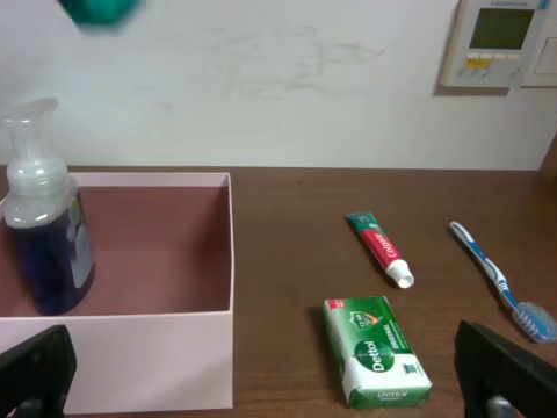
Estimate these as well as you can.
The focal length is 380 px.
Operator: For a person standing opposite the camera and facing it, which side of the mouthwash bottle located at column 44, row 215 is the toothpaste tube located at column 362, row 220 on from their point of view, right or left?
Robot: Left.
Operator: If you cut the photo in half but wanted to keep the soap box located at column 382, row 373, which half would you throw away, right or left?
Robot: Left.
Operator: Pulling the soap box located at column 382, row 373 toward the side edge of the photo it's farthest from: right or left?
Robot: Left.
Operator: Would denying that the toothbrush located at column 532, row 317 is to the left of the toothpaste tube located at column 362, row 220 be a mistake?
Robot: No.
Operator: Which way should a virtual pan shift the view, left or right, so that the toothbrush located at column 532, row 317 drifts toward the edge?
Robot: Left.
Operator: First claim: the mouthwash bottle located at column 44, row 215 is not nearer the camera than the toothpaste tube located at column 362, row 220. Second claim: the toothpaste tube located at column 362, row 220 is not nearer the camera than the mouthwash bottle located at column 44, row 215. Which is accurate, the second claim or the first claim?
Robot: The second claim.
